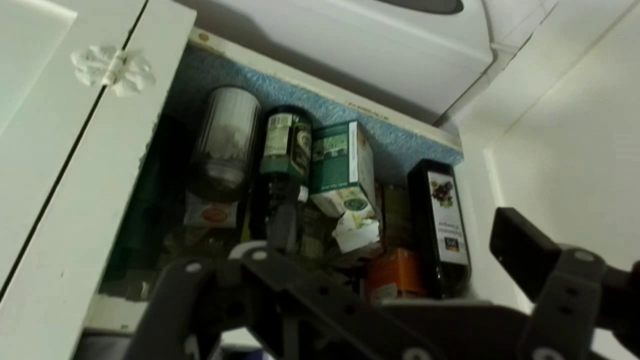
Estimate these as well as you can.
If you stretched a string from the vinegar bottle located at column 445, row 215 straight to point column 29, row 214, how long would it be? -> About 46.9 cm
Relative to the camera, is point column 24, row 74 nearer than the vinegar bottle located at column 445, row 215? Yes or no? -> Yes
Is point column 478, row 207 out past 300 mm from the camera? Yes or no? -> Yes
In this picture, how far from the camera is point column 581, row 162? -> About 32.9 cm
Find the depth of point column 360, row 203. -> About 48.2 cm
